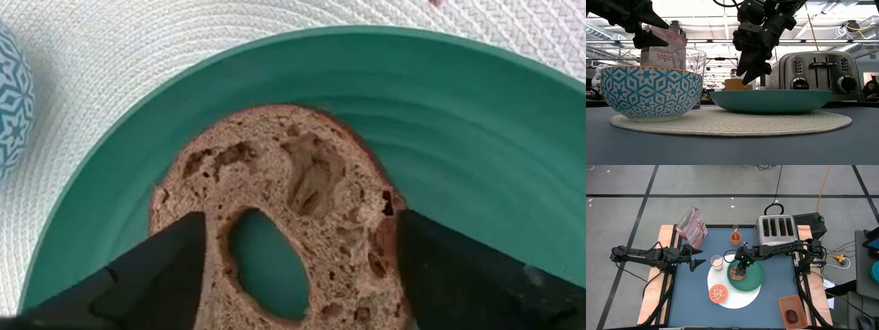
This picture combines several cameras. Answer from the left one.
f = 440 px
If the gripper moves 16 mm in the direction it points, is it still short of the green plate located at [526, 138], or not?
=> yes
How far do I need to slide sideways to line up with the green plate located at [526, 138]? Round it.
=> right 3 in
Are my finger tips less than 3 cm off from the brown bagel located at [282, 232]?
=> no
